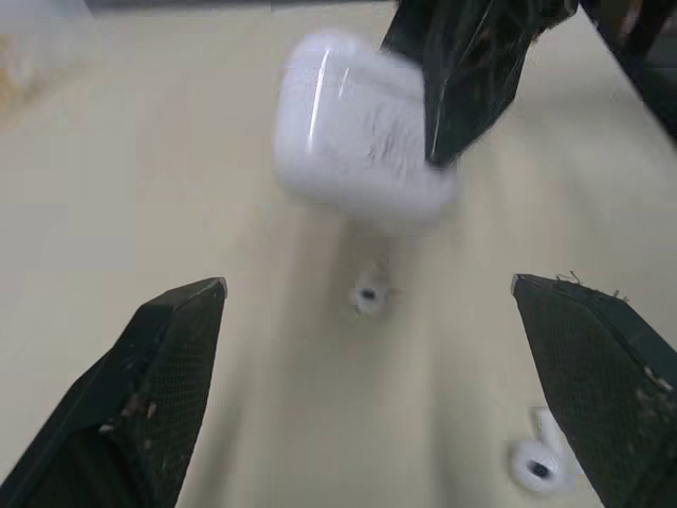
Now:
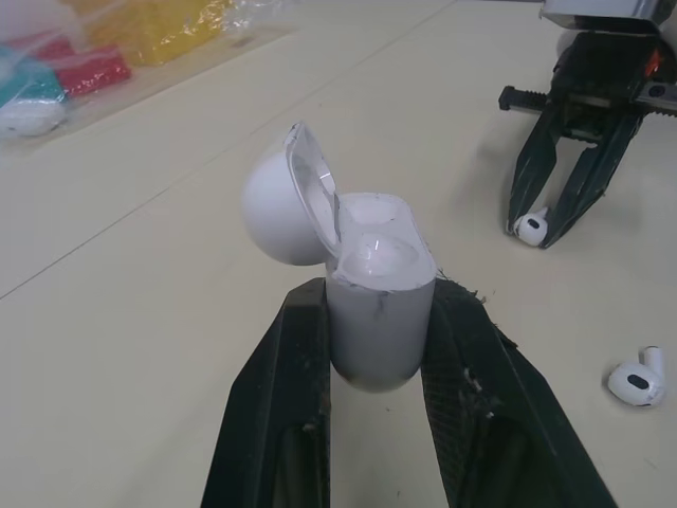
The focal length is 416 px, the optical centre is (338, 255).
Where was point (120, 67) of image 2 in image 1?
out of view
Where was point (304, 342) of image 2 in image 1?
on the gripper
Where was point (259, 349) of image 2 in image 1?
on the gripper
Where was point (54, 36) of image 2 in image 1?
out of view
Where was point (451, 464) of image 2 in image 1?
on the gripper
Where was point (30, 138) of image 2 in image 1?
out of view
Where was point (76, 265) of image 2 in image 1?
out of view
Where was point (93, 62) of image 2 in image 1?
out of view
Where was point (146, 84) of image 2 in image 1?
out of view
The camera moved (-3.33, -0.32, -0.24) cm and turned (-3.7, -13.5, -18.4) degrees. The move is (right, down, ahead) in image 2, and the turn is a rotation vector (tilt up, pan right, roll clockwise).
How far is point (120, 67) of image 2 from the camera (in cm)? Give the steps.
Match in image 1: out of view, so can't triangulate
Depth ≈ 44.8 cm
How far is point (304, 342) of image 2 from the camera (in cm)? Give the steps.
Match in image 1: it moves with the camera, so can't triangulate
Depth ≈ 6.8 cm
